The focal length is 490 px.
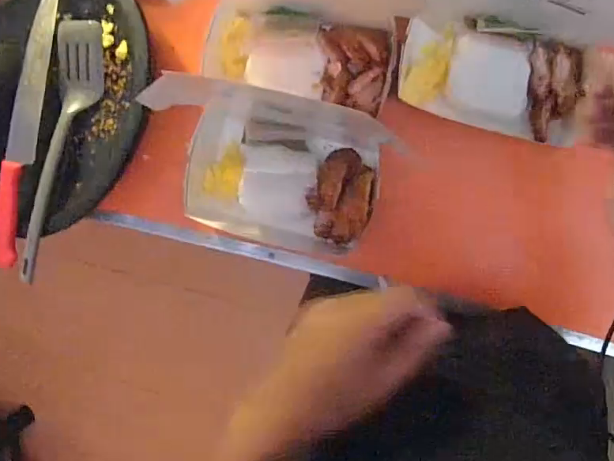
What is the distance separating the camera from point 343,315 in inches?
11.73

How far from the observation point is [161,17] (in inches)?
20.71

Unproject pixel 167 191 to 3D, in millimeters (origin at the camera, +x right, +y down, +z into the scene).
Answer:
(-157, -47, 534)

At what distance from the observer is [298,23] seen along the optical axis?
1.555 ft

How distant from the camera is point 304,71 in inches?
18.80

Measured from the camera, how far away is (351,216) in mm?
468

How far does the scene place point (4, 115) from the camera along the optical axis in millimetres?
507

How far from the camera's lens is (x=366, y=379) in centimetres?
28.6

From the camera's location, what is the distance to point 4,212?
1.696 ft

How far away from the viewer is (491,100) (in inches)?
18.17

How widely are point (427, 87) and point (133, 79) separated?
1.038 feet

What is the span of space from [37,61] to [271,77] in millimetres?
288

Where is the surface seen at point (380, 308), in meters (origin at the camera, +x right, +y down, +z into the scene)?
(0.046, 0.048, 0.297)

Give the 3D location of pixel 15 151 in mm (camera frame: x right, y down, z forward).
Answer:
(-354, -110, 511)
